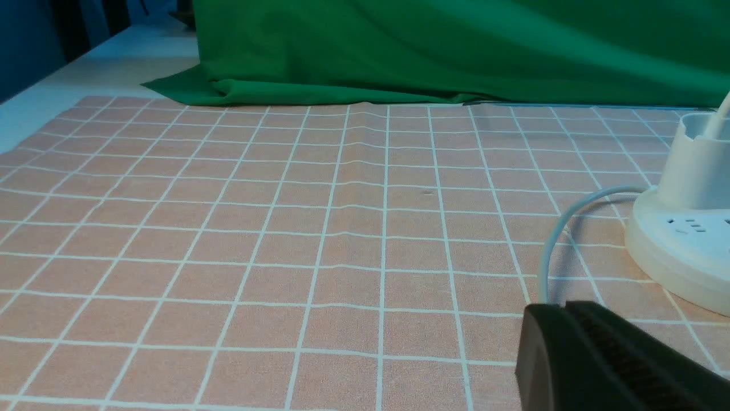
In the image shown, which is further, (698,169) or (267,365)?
(698,169)

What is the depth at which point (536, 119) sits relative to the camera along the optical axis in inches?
22.73

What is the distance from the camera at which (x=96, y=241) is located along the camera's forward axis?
39.1cm

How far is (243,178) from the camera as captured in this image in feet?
1.54

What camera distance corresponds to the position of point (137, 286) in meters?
0.35

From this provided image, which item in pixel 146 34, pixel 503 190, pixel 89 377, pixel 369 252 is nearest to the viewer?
pixel 89 377

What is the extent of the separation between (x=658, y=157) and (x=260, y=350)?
0.42 metres

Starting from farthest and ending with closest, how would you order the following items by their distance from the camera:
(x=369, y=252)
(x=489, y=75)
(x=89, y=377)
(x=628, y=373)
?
(x=489, y=75) → (x=369, y=252) → (x=89, y=377) → (x=628, y=373)

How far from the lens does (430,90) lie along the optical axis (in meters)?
0.62

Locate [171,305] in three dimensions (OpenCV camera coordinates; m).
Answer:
(-0.126, 0.060, 0.333)

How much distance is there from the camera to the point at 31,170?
19.05 inches

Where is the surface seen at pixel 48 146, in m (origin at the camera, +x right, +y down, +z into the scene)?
(-0.324, -0.066, 0.525)

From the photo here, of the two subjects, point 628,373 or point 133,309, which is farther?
point 133,309

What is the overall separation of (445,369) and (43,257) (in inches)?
11.67

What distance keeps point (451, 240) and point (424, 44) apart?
30.0 cm

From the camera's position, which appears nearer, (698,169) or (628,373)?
(628,373)

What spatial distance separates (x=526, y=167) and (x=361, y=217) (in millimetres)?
174

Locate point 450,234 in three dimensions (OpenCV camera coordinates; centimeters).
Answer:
(6.4, 1.8, 39.7)

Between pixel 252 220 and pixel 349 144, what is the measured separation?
155 mm

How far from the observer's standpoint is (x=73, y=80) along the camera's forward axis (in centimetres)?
69.2

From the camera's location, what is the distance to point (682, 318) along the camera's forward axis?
0.32 m

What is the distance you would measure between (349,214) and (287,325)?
0.420 feet

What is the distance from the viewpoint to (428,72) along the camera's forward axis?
615mm
